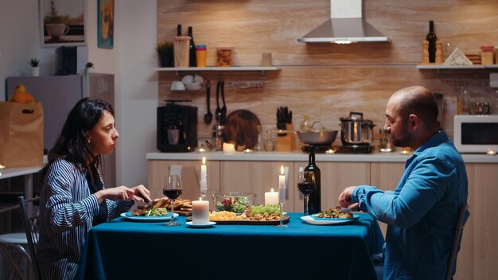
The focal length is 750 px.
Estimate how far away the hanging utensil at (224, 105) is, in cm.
627.7
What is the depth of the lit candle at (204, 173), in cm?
328.9
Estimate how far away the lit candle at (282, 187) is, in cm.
299.2
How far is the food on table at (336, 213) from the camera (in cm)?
308.2
